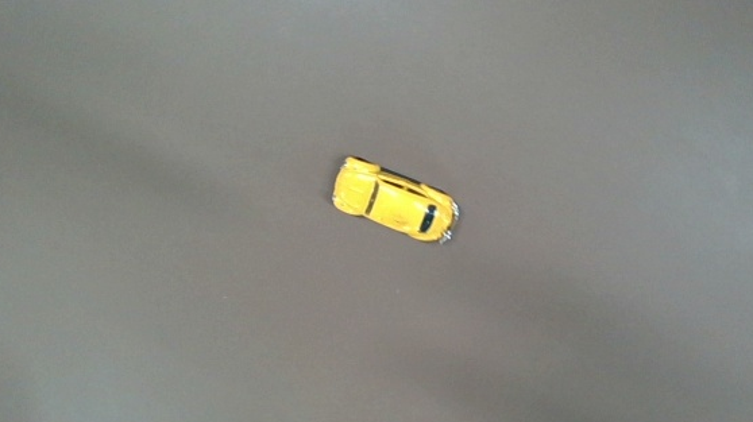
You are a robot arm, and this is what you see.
How long is the yellow car near (371, 192) at its longest point, in centimetres?
Answer: 10.8 centimetres
Can I get the width of the yellow car near (371, 192), in centimetres?
Answer: 4.3 centimetres
depth of the yellow car near (371, 192)
[centimetres]
Answer: 43.7 centimetres
